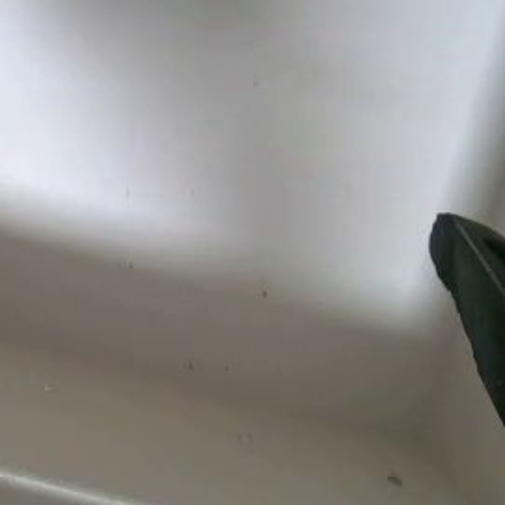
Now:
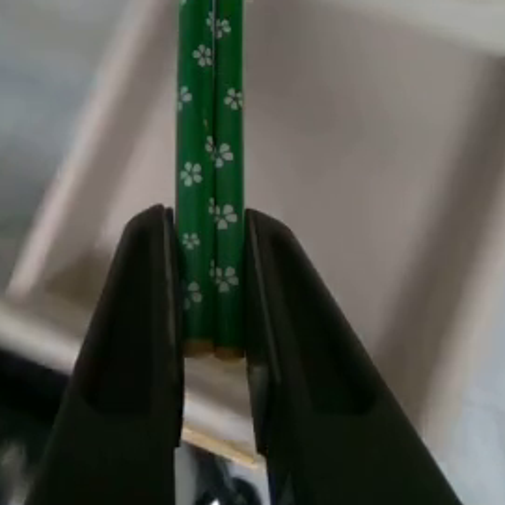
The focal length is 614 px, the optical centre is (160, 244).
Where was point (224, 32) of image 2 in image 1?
moved
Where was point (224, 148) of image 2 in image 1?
moved
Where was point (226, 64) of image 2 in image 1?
moved
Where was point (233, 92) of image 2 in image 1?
moved
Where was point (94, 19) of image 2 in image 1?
out of view
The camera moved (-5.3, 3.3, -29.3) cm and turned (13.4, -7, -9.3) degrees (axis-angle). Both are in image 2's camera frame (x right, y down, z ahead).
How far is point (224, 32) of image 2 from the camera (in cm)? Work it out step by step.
In image 1: it moved, so can't triangulate
Estimated depth ≈ 14.2 cm
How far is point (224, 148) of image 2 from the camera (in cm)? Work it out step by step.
In image 1: it moved, so can't triangulate
Estimated depth ≈ 13.5 cm
